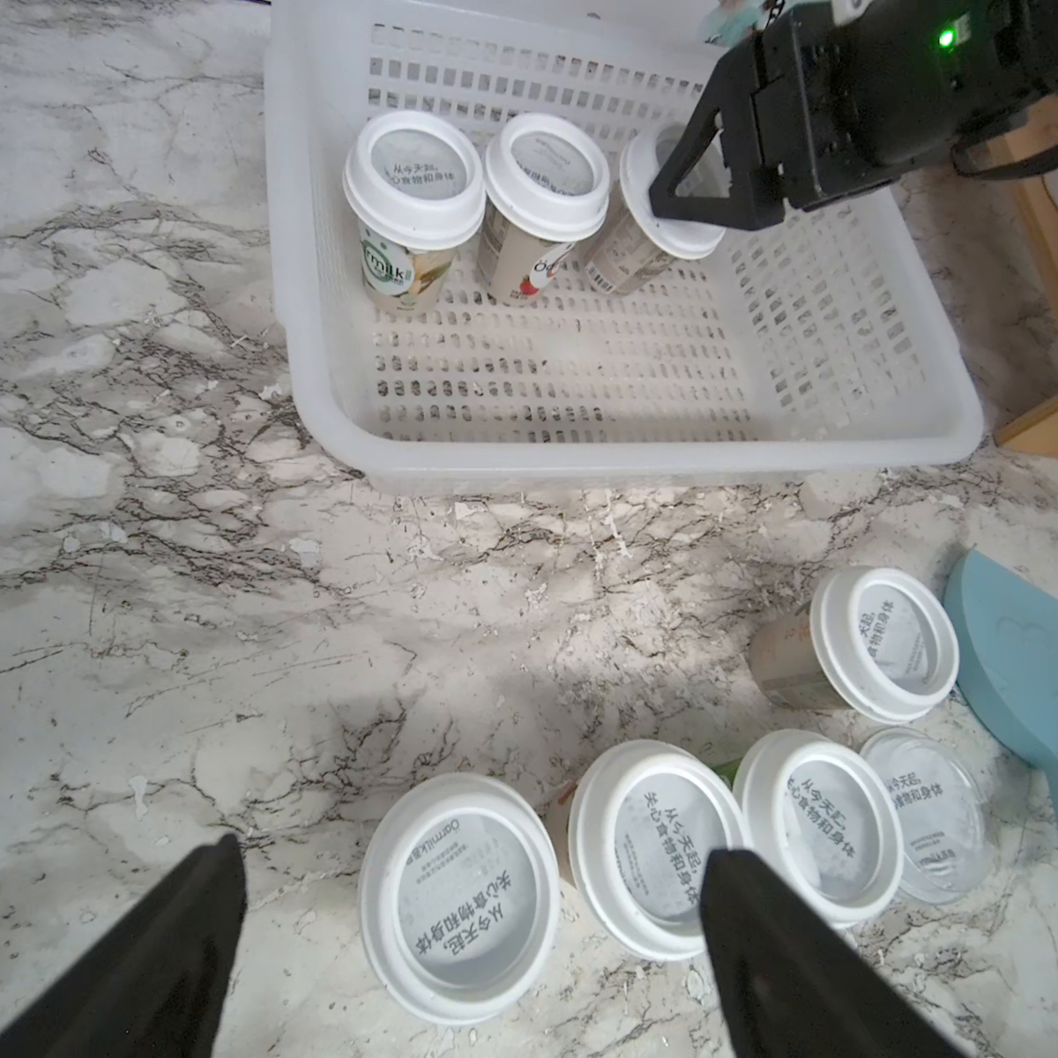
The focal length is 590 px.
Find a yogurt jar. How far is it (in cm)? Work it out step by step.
Position in the image: (413, 163)
Endpoints: (359, 222), (485, 194)
Apparent size = √((485 - 359)² + (222 - 194)²) = 129 px
Real size ≈ 6.4 cm
Depth = focal length × real size / apparent size = 590 × 6.4 / 129 = 29.3 cm
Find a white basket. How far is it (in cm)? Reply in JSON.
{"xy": [777, 361], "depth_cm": 38.4}
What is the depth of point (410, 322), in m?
0.361
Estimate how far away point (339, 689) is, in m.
0.284
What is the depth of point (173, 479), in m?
0.298
